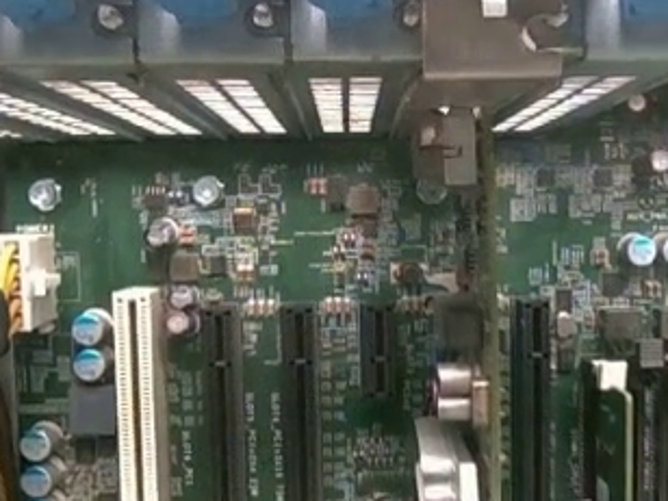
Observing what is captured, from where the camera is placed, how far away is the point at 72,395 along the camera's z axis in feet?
0.752

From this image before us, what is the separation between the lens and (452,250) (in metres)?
0.230

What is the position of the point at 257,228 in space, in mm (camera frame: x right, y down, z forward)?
(-20, -6, 231)

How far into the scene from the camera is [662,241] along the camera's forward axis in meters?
0.223

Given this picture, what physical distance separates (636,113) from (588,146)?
0.051 ft

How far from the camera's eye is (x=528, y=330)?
0.728 feet

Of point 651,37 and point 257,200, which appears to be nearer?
point 651,37

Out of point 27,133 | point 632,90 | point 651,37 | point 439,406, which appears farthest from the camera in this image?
point 27,133

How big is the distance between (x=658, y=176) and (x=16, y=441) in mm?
186

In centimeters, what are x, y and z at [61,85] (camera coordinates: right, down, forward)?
(-4.2, -2.6, 14.0)

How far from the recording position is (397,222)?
0.230m

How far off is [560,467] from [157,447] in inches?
4.27

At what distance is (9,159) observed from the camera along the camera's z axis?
0.232 m

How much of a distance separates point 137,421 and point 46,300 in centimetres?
3.8

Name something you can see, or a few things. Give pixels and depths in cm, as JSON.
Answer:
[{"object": "green motherboard", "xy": [317, 243], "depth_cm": 23.1}]

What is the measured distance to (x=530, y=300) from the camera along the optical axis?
0.728 feet

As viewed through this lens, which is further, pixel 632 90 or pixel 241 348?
pixel 241 348

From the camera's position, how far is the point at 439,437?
0.588 ft
